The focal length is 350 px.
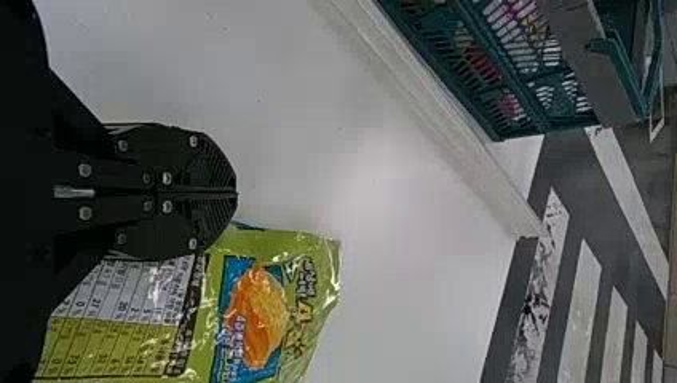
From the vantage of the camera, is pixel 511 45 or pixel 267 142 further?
pixel 511 45

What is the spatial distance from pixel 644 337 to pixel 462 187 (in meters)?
5.112

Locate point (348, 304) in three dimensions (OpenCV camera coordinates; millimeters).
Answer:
(4, 99, 301)

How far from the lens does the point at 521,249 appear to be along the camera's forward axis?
2.125 meters

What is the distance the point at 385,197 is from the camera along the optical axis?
0.335m

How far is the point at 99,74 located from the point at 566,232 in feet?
9.940

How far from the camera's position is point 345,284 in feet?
0.986

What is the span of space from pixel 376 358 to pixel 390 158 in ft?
0.619

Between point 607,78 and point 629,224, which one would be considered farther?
point 629,224

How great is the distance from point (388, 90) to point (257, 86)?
0.457 ft

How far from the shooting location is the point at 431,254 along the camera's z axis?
0.377 meters

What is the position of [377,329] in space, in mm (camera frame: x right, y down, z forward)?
(31, 130, 322)

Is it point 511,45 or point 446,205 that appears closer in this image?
point 511,45

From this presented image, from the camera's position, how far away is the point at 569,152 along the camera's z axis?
2705mm

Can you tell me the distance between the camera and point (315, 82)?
29.1 centimetres

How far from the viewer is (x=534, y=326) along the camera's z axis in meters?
2.199

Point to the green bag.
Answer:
[310, 318]

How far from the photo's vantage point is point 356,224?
0.311m
